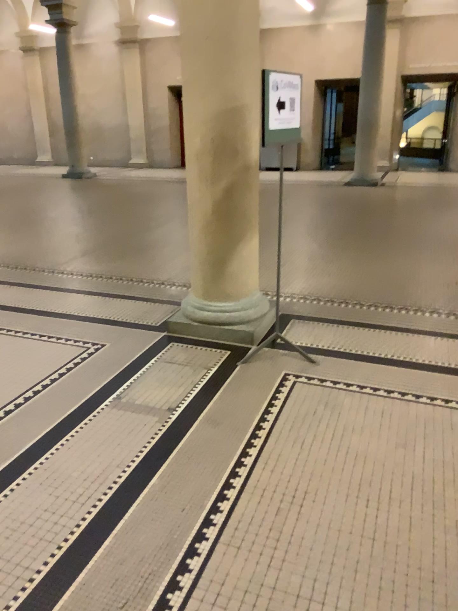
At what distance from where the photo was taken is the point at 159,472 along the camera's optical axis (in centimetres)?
238

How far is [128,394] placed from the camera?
3.07 m

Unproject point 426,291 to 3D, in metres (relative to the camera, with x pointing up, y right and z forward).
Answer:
(0.07, 1.84, 4.66)

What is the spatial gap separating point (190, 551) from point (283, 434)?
0.88m

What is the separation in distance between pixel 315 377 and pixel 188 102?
6.56 ft

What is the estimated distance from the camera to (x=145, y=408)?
9.57ft

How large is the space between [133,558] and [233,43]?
2947 mm

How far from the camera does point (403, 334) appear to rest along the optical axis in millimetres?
3805

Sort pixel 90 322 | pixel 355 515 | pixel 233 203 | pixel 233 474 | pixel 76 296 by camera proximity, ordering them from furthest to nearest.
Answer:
1. pixel 76 296
2. pixel 90 322
3. pixel 233 203
4. pixel 233 474
5. pixel 355 515

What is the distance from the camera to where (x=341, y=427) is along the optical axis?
2.71 metres

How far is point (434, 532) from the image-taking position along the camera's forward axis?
2025mm

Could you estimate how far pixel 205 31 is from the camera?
3227 millimetres

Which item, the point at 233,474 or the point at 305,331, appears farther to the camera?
the point at 305,331

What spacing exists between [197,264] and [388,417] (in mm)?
1754

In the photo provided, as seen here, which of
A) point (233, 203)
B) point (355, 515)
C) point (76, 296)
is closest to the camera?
point (355, 515)

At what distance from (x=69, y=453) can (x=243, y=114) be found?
2.34 meters

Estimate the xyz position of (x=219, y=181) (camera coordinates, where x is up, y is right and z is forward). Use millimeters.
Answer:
(818, -60, 3518)

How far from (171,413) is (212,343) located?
3.19ft

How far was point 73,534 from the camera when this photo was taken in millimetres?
2018

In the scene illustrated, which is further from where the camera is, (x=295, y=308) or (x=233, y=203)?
(x=295, y=308)

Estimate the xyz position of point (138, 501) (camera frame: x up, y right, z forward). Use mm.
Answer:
(-884, -392, 2205)

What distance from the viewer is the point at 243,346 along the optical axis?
370 cm

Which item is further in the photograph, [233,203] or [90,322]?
[90,322]
